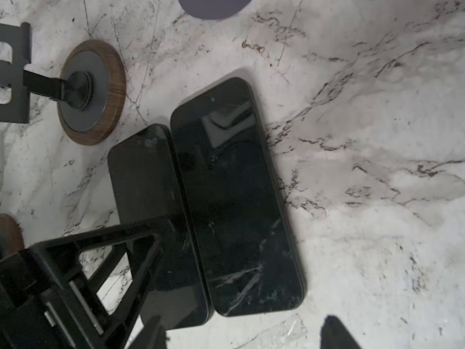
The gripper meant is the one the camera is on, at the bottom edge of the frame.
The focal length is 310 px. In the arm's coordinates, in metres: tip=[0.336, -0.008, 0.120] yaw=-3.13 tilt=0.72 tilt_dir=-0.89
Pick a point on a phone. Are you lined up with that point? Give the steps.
Phone: pixel (248, 254)
Where the gripper would land if it went straight down: (318, 260)
Error right in the picture ≈ -0.044 m
Error up in the picture ≈ 0.001 m
Picture right, in the arm's axes = (cos(yaw), sin(yaw)) = (cos(-3.13), sin(-3.13)) = (-1.000, -0.012)
Picture up, in the arm's axes = (-sin(yaw), cos(yaw)) = (0.012, -1.000)
Move = error right · picture right + error up · picture up = -0.044 · (-1.000, -0.012) + 0.001 · (0.012, -1.000) = (0.044, 0.000) m
Goal = tip + move = (0.336, -0.008) + (0.044, 0.000) = (0.380, -0.008) m
Length of the move = √(0.044² + 0.000²) = 0.044 m
Lined up (within 0.02 m)? 0.044 ≥ 0.02, so no
